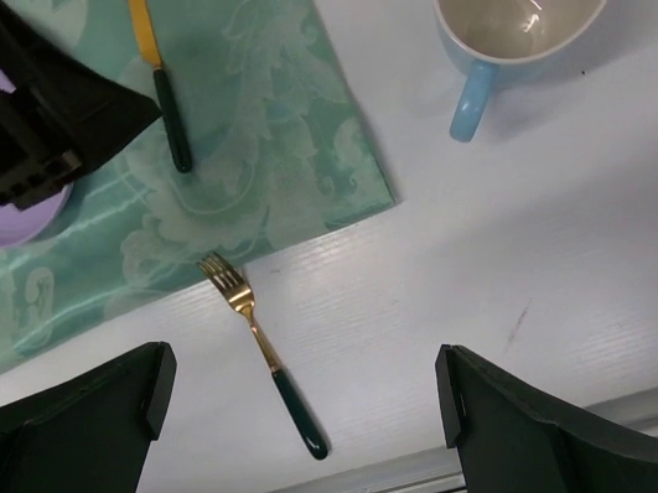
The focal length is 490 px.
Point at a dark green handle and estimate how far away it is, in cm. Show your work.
Position in the image: (312, 436)
Endpoints: (277, 370), (324, 459)
Size in pixels = sqrt((324 - 277)**2 + (459 - 370)**2) = 101 px
Physical size ~ 8.3 cm
Distance from the camera = focal length * physical size / size in pixels = 490 * 8.3 / 101 = 40.3 cm
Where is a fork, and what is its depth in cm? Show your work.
Position in the image: (216, 266)
Endpoints: (211, 254), (329, 451)
Size in pixels = sqrt((329 - 211)**2 + (451 - 254)**2) = 230 px
Physical size ~ 18.8 cm
Distance from the camera = focal length * physical size / size in pixels = 490 * 18.8 / 230 = 40.1 cm
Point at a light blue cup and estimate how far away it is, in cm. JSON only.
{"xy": [500, 42], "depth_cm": 31.7}
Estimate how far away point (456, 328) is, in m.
0.360
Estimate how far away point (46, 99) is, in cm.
23.9
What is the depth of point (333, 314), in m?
0.384
